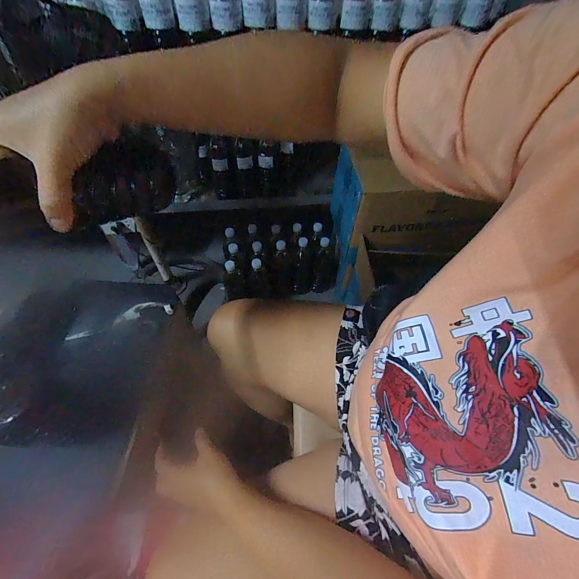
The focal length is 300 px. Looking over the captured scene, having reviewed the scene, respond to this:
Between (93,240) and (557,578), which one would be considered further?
(93,240)

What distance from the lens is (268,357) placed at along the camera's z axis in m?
0.49

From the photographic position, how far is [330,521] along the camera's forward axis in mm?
337

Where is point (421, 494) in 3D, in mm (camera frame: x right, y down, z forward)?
(94, 145, 215)

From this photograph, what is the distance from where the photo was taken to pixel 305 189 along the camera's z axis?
3.423ft

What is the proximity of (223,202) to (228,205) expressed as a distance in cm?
1.9

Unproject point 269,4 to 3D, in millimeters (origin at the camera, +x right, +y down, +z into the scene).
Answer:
(-44, -622, 662)

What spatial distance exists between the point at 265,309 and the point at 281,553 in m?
0.33

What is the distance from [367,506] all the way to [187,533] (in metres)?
0.21

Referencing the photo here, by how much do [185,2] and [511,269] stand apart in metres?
0.84

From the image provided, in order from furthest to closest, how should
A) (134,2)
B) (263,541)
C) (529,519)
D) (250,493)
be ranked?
(134,2) > (250,493) > (263,541) > (529,519)

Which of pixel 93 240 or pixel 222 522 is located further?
pixel 93 240

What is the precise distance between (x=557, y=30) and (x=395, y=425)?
0.27 metres

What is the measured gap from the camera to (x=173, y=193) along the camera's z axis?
1.02 metres

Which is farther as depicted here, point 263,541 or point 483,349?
point 263,541

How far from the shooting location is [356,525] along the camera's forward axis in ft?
1.10

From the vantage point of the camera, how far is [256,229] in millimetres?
1110

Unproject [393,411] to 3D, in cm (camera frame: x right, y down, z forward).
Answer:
(8.4, 9.9, 24.5)

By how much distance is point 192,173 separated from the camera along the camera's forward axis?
968 mm

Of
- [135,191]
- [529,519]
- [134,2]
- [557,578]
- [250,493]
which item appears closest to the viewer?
[557,578]

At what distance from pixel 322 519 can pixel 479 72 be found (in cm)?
42.4

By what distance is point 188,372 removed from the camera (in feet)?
2.27

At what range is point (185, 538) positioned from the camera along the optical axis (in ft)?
1.14
